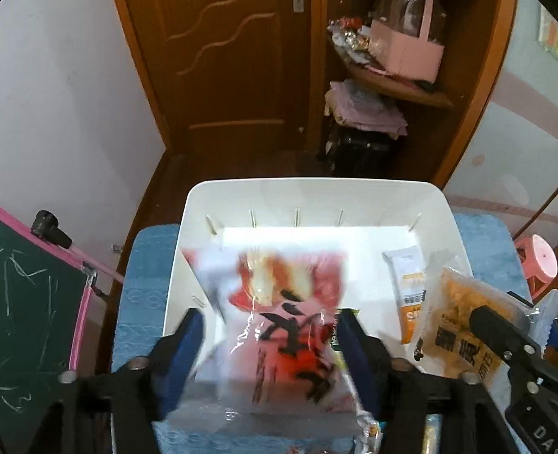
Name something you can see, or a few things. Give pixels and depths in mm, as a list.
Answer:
- white bin [442,217]: 270 mm

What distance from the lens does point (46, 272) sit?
0.35 meters

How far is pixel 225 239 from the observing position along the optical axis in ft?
1.12

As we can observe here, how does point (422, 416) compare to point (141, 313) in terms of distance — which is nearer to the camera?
point (422, 416)

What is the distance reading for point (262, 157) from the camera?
1.44 metres

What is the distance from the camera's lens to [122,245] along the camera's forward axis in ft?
3.40

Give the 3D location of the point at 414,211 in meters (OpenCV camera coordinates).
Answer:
(0.188, -0.025, 0.319)

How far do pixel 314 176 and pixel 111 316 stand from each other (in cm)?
121.1

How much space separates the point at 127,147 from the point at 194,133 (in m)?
0.44

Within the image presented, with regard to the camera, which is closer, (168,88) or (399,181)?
(399,181)

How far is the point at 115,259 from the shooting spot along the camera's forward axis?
0.97 meters

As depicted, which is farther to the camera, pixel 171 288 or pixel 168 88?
pixel 168 88

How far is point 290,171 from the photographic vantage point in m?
1.38

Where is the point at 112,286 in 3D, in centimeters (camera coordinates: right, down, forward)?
(-71.4, 24.4, 90.3)

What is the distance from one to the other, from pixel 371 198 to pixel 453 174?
636 mm

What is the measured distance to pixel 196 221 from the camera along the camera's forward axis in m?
0.29

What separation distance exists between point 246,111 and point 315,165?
1.591 ft

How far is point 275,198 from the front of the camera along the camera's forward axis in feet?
1.01
